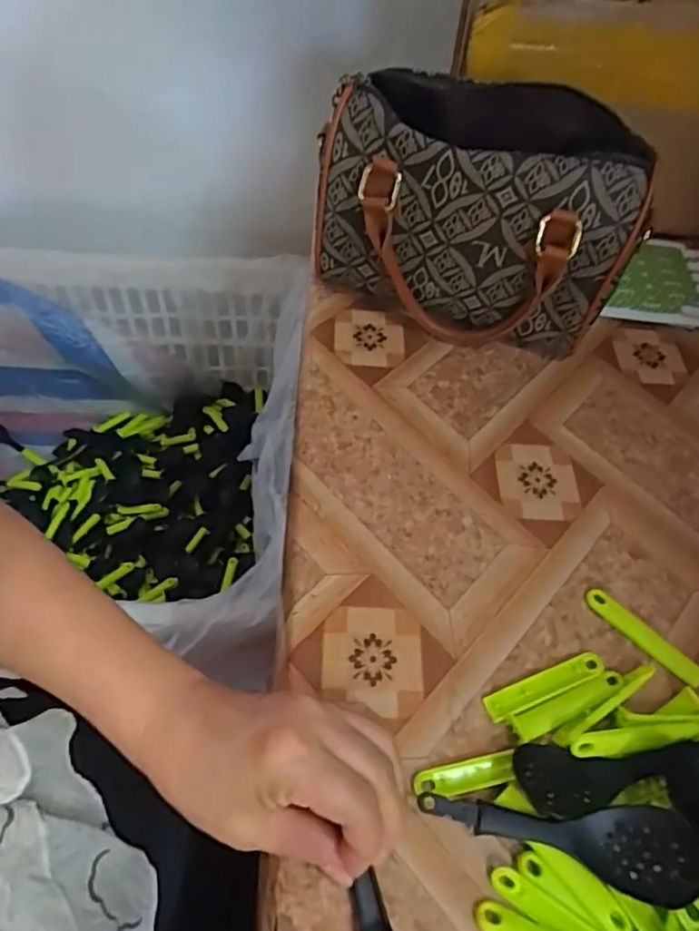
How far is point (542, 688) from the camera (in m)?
0.353
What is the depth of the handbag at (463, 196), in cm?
47.8
